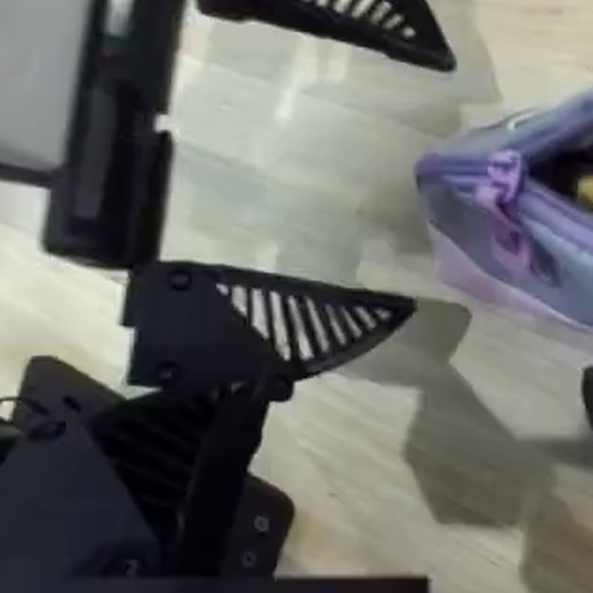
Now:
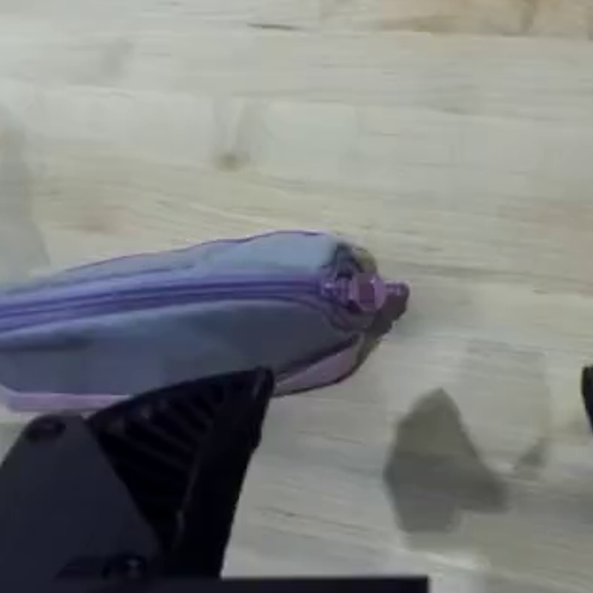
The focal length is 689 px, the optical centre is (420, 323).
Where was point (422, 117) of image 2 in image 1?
out of view
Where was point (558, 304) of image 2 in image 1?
out of view
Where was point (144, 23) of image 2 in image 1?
out of view
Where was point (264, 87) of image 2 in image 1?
out of view
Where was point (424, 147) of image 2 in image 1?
out of view
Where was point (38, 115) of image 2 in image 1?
out of view
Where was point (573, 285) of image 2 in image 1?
out of view
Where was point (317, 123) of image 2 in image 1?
out of view
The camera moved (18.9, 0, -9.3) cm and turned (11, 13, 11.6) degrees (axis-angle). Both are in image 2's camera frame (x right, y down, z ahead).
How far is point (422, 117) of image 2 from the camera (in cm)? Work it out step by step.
In image 1: out of view, so can't triangulate
Estimated depth ≈ 38.2 cm
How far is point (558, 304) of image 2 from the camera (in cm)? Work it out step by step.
In image 1: out of view, so can't triangulate
Estimated depth ≈ 35.3 cm
